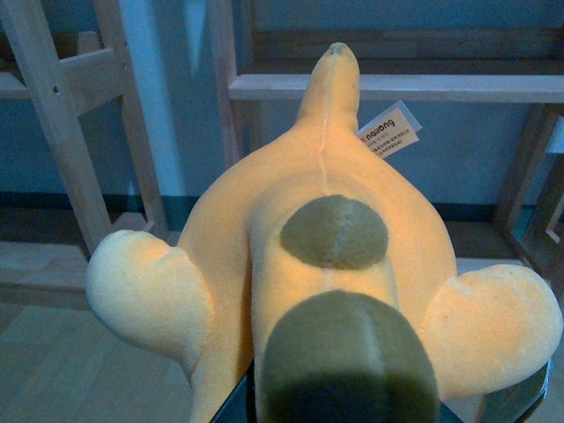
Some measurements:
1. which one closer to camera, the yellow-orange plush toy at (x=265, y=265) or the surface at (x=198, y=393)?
the yellow-orange plush toy at (x=265, y=265)
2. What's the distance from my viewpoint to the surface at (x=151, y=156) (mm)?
873 millimetres
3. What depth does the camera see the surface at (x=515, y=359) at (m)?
0.111 metres
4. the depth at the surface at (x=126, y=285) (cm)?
11.9 centimetres
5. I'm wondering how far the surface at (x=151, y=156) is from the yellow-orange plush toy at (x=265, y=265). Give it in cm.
87.7 centimetres
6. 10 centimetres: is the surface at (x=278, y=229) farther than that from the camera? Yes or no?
no
